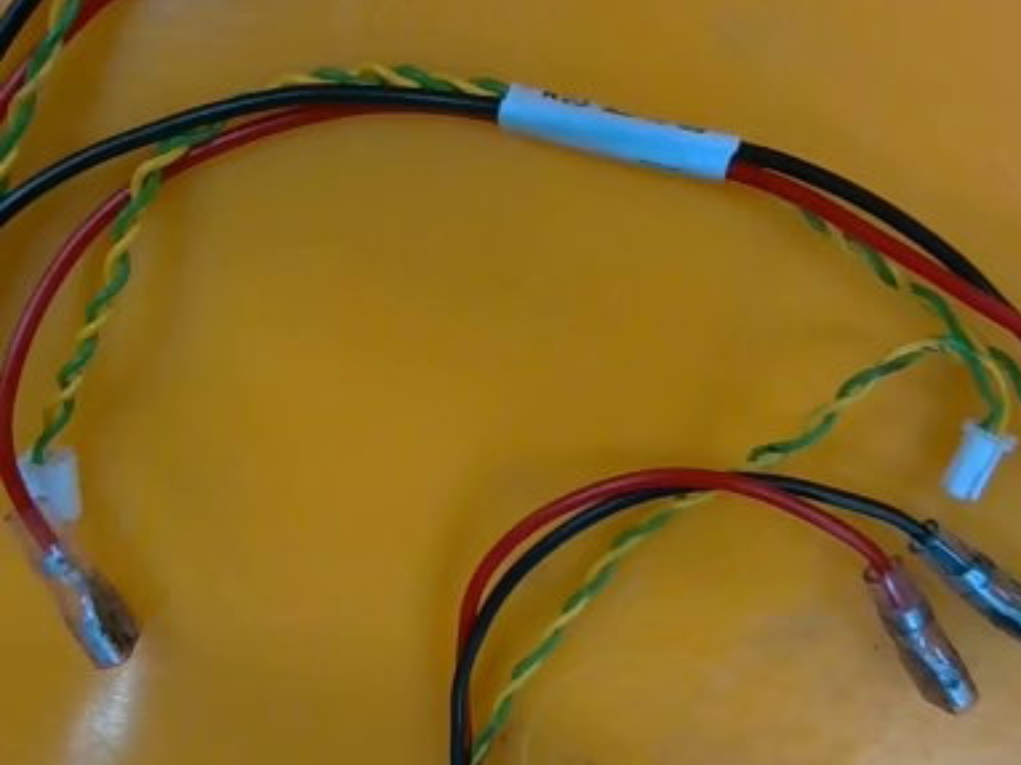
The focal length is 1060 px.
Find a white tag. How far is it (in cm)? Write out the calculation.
Location: (521, 110)
Edges: (499, 106), (727, 160)
Apparent size = √((727 - 499)² + (160 - 106)²) = 234 px
Actual size ≈ 2.3 cm
Depth = focal length · actual size / apparent size = 1060 · 2.3 / 234 = 10.4 cm
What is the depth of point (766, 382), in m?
0.119
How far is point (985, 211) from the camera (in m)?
0.112
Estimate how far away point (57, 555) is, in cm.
12.0
